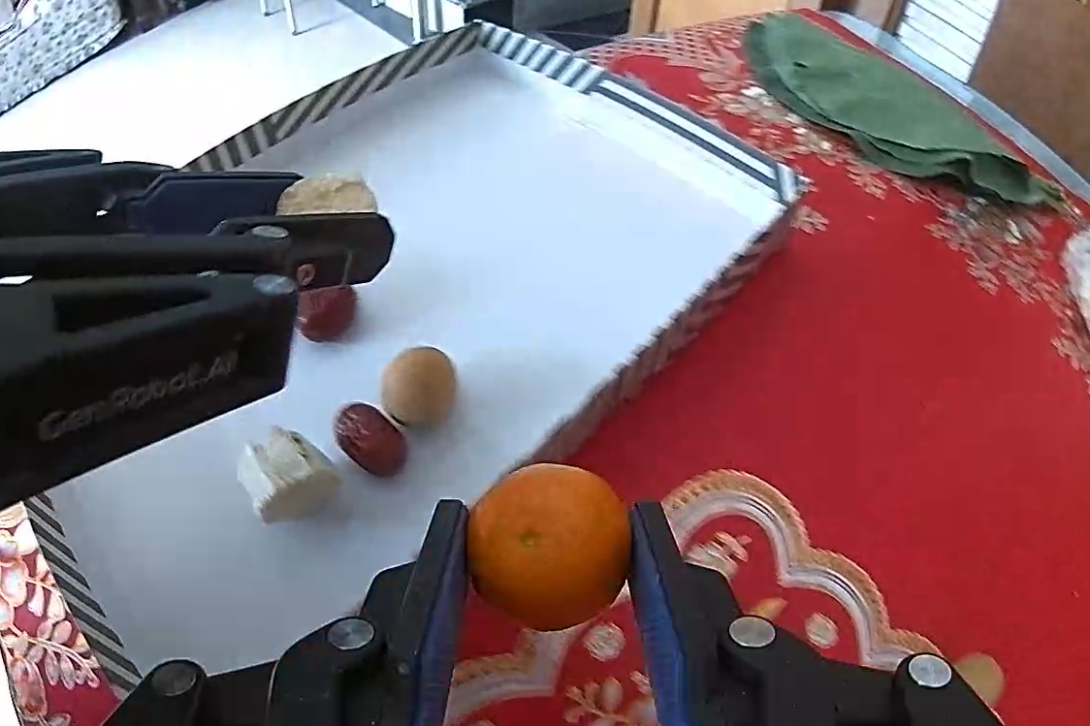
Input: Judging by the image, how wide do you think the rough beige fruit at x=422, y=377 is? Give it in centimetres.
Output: roughly 2.6 centimetres
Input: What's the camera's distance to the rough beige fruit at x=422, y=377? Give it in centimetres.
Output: roughly 19.7 centimetres
